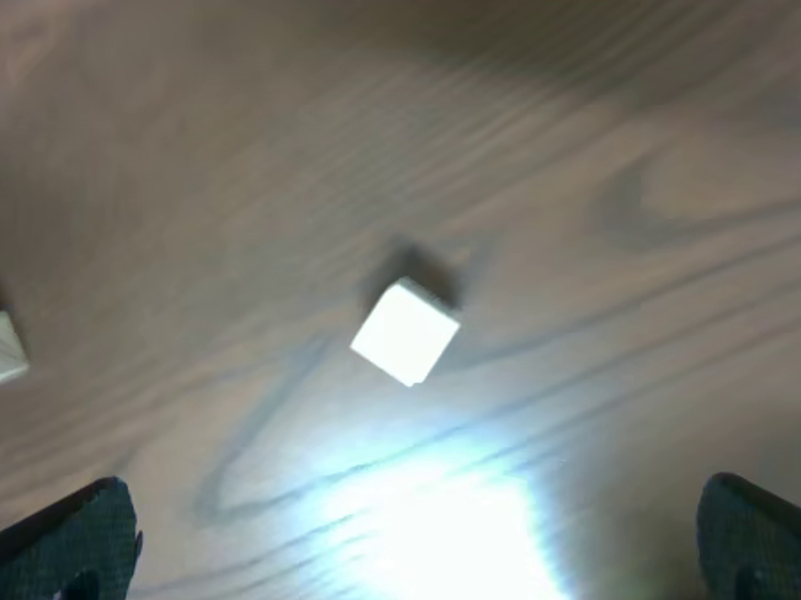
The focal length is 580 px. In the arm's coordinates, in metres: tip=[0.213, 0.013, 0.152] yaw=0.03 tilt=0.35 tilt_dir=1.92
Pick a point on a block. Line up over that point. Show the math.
Block: at (406, 332)
Going straight down, the gripper lands at: (452, 352)
Offset right in the picture ≈ -0.017 m
Offset up in the picture ≈ 0.014 m
Picture right, in the arm's axes = (cos(yaw), sin(yaw)) = (cos(0.03), sin(0.03)) = (1.000, 0.030)
Picture up, in the arm's axes = (-sin(yaw), cos(yaw)) = (-0.030, 1.000)
Move = offset right · picture right + offset up · picture up = -0.017 · (1.000, 0.030) + 0.014 · (-0.030, 1.000) = (-0.017, 0.013) m
New position = tip + move = (0.213, 0.013) + (-0.017, 0.013) = (0.196, 0.026) m
Length of the move = √((-0.017)² + 0.013²) = 0.021 m
Lined up already (within 0.02 m)? 0.021 ≥ 0.02, so no
